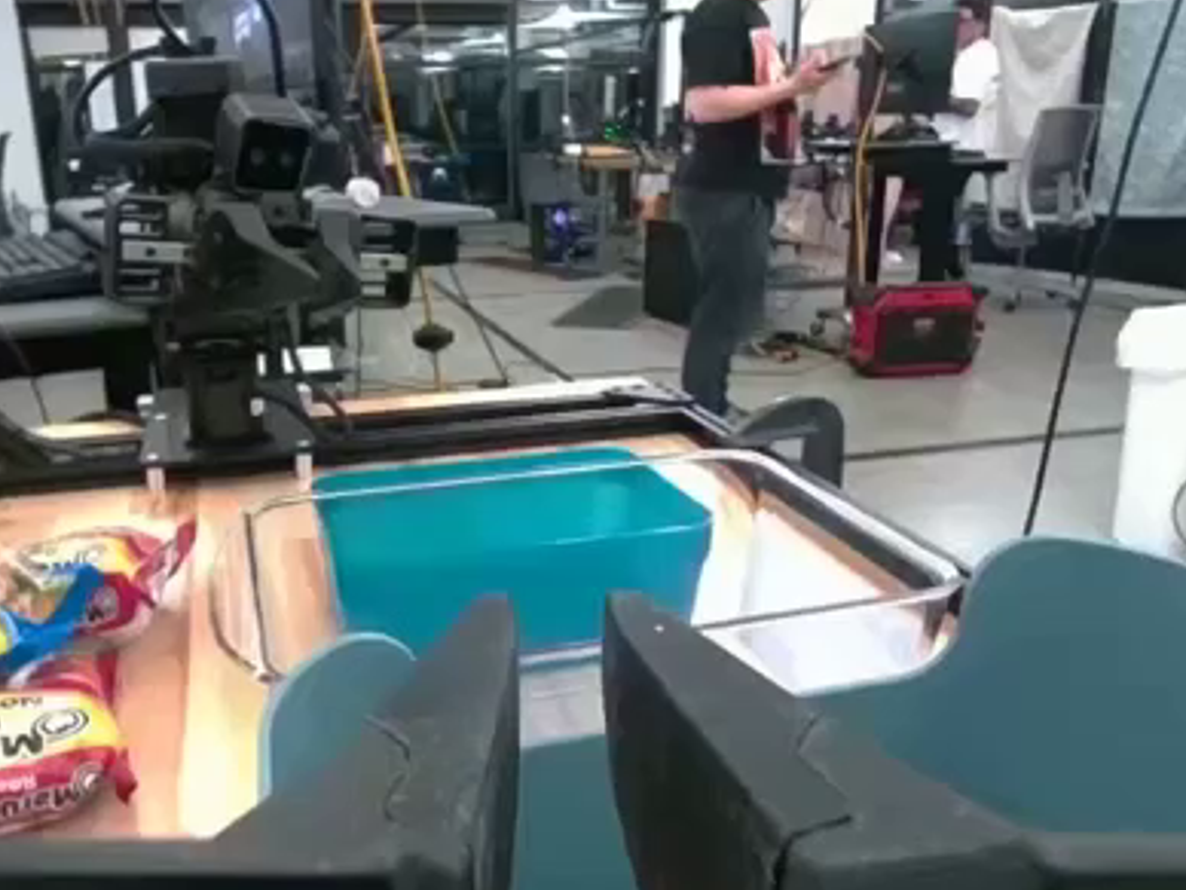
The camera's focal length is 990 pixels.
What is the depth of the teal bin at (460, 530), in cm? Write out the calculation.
True size ≈ 18.4 cm
Opposite edges: (333, 573), (711, 535)
Apparent size = sqrt((711 - 333)^2 + (573 - 535)^2) = 380 px
Depth = focal length * true size / apparent size = 990 * 18.4 / 380 = 47.9 cm
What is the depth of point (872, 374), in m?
3.800
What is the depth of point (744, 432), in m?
0.748
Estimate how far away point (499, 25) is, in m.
5.020
